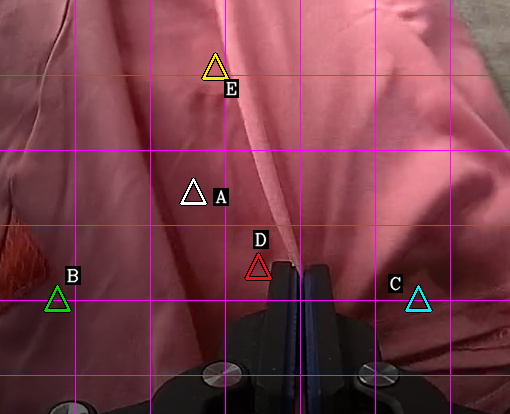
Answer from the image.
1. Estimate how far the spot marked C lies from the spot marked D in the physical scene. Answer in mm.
approx. 50 mm
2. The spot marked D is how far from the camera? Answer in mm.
approx. 141 mm
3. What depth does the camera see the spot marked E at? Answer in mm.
approx. 168 mm
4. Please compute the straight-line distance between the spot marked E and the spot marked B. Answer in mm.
approx. 96 mm
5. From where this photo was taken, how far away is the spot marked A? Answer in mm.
approx. 147 mm
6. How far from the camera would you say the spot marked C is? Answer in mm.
approx. 141 mm
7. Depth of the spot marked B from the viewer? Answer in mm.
approx. 122 mm
